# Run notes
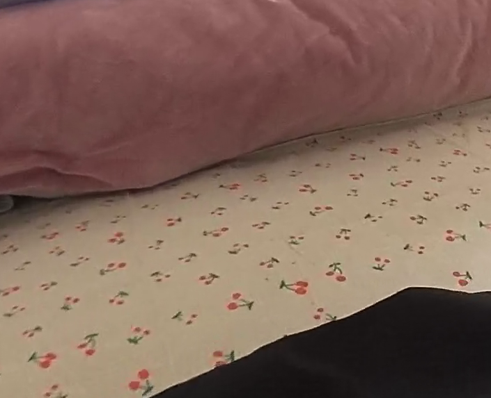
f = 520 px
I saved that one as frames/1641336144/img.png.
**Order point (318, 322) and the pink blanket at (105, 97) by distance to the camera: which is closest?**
point (318, 322)

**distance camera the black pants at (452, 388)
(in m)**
0.206

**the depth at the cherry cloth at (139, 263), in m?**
0.337

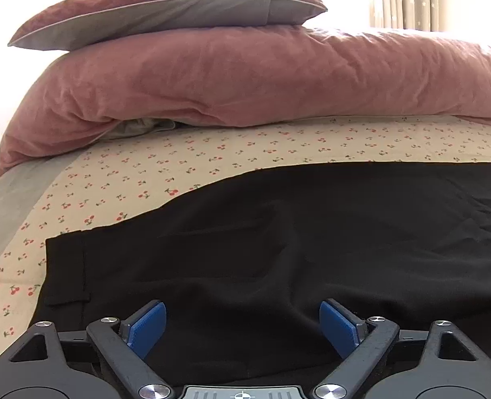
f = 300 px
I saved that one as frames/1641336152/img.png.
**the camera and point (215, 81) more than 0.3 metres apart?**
Yes.

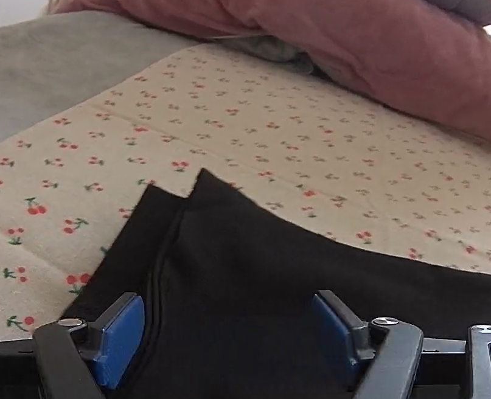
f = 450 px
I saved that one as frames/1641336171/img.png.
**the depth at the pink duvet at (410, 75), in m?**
0.603

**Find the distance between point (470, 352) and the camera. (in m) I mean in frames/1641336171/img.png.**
0.084

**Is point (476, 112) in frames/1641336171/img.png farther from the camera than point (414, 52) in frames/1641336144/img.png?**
Yes.

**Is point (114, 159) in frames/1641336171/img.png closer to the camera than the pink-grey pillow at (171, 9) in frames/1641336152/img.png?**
Yes.

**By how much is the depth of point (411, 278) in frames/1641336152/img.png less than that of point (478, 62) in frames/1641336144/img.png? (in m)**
0.320

